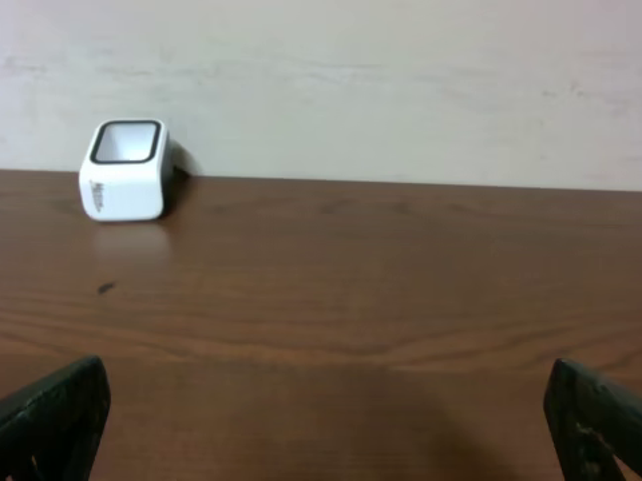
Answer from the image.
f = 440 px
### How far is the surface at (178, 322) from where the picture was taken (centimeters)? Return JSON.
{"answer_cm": 35}

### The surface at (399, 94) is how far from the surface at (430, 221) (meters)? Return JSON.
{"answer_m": 0.17}

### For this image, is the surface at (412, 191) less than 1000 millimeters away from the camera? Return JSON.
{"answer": true}

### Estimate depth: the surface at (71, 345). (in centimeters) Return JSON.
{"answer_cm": 33}

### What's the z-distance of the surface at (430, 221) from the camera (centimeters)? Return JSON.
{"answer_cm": 51}

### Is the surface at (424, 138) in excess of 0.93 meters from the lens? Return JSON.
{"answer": false}

